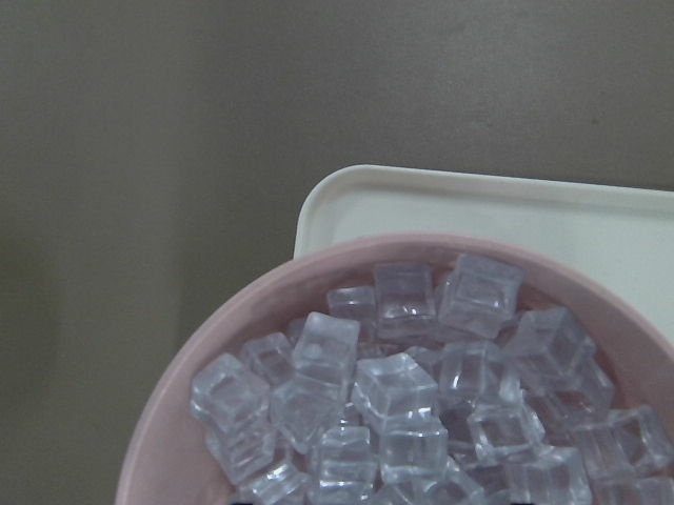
Need depth of the surface at 352,39 from the camera. Use cm.
That's 28.1 cm.
Range to the surface at 209,200, in cm?
Its depth is about 27.9 cm.
which one is more distant the surface at 657,195 or the surface at 97,144
The surface at 97,144, I'd say.
